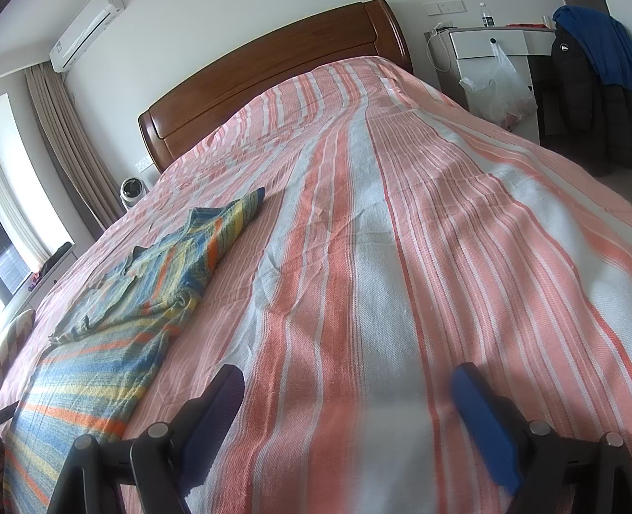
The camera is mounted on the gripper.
Input: Is the point at (444, 136) nearer to the point the photo was taken from than the wooden headboard located at (270, 68)? Answer in JSON.
Output: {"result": true}
Input: Locate the white nightstand and estimate the distance from the camera (m). Answer in JSON.
Output: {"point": [486, 50], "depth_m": 0.948}
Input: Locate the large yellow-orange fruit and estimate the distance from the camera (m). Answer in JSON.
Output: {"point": null, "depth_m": null}
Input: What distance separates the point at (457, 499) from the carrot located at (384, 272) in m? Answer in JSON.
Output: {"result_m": null}
